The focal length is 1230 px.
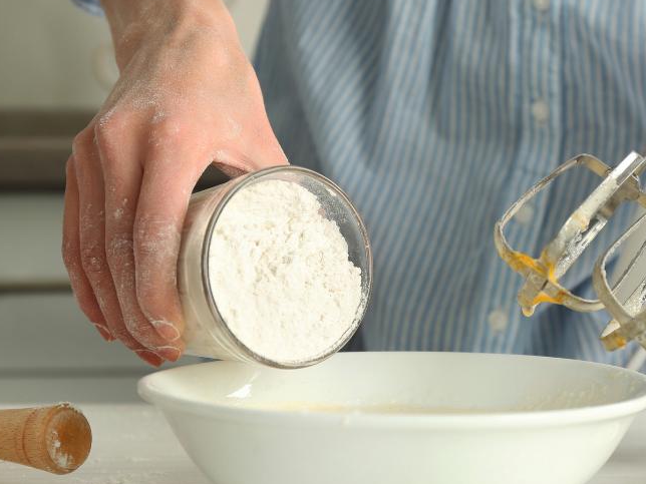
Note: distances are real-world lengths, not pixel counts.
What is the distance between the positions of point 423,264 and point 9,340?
24.5 inches

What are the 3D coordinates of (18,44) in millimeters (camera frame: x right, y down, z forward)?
(-455, -296, 1836)

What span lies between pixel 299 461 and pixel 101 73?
1.30 metres

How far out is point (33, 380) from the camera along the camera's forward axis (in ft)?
4.64

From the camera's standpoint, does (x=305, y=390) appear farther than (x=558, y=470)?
Yes

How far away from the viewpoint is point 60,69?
184 centimetres

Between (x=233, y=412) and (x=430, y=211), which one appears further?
(x=430, y=211)

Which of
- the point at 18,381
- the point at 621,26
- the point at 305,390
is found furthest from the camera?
the point at 18,381

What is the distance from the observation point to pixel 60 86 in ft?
6.04

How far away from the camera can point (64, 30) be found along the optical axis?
6.01ft

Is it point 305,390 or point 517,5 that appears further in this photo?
point 517,5

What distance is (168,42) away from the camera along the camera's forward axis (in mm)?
625

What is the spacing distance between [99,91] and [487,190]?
1.01m

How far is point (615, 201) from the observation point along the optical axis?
56cm

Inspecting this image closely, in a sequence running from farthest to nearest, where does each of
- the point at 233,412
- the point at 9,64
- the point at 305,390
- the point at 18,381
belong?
the point at 9,64
the point at 18,381
the point at 305,390
the point at 233,412

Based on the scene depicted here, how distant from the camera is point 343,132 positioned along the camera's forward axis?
0.98 meters

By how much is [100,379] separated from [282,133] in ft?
1.64

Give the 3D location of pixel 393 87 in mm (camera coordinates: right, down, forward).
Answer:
(56, -122, 967)

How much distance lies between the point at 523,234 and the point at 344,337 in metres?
0.45

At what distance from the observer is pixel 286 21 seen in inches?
40.0

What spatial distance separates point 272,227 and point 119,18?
9.1 inches

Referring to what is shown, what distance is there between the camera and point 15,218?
4.64 feet

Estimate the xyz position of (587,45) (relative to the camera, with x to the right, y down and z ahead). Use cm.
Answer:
(20, -15, 94)
